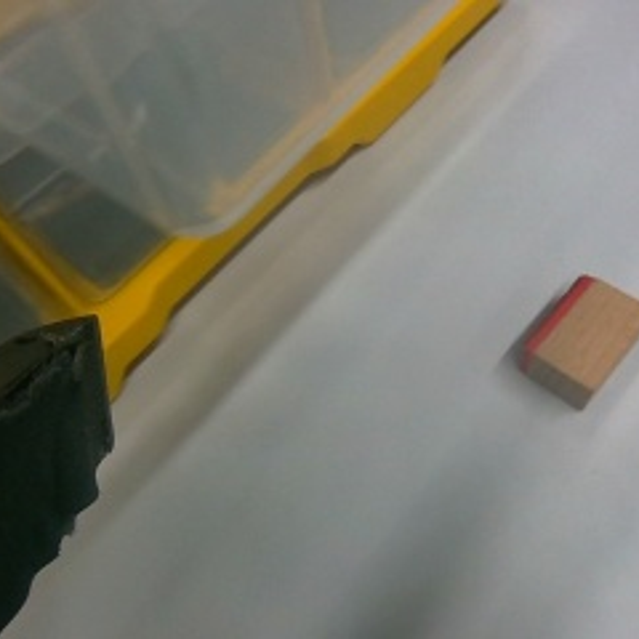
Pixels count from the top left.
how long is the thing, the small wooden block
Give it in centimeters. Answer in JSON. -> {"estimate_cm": 3.7}
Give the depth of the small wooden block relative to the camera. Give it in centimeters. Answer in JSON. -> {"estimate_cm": 17.3}
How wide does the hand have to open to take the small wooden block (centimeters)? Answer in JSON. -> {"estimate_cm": 2.3}
